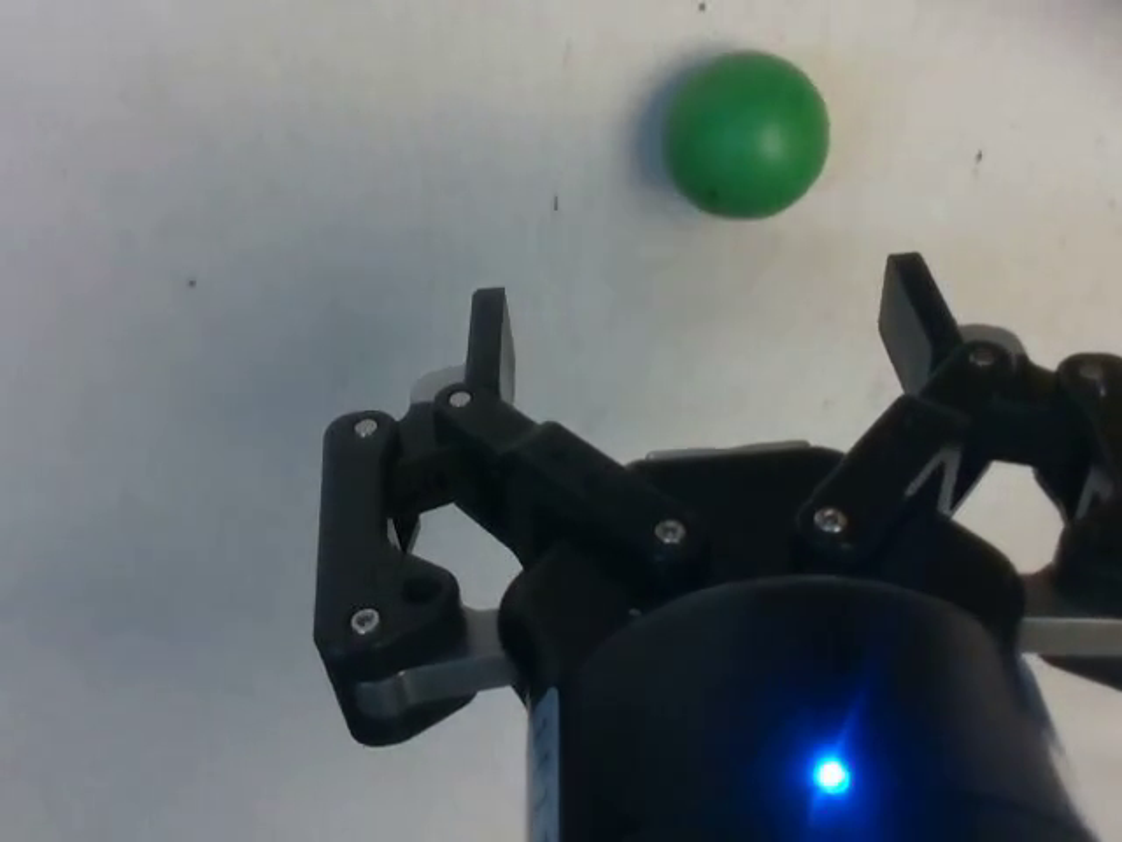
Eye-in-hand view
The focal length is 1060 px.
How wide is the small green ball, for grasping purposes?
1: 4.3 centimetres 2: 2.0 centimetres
1
